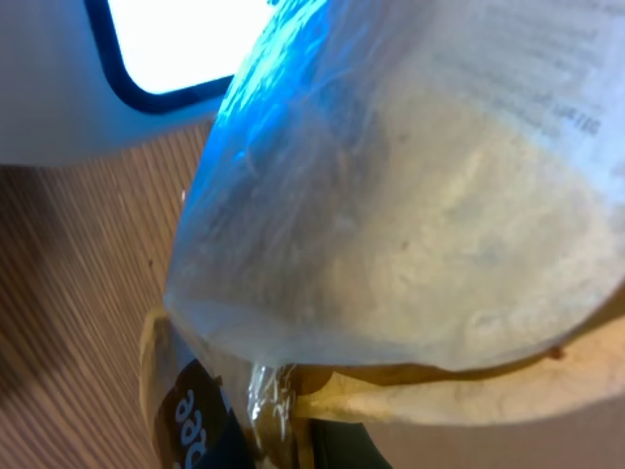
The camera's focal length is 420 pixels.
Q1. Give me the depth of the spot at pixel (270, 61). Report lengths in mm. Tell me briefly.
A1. Roughly 144 mm from the viewpoint.

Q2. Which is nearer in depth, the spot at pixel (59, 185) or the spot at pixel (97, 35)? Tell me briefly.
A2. The spot at pixel (97, 35), it seems.

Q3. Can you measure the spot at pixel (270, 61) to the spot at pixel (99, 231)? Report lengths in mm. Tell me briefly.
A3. Approximately 111 mm.

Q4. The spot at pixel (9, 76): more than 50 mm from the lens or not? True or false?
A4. true

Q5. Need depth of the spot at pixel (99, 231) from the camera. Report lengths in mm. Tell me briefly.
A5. That's 190 mm.

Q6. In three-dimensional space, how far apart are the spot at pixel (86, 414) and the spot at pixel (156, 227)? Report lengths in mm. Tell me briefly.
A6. They're about 97 mm apart.

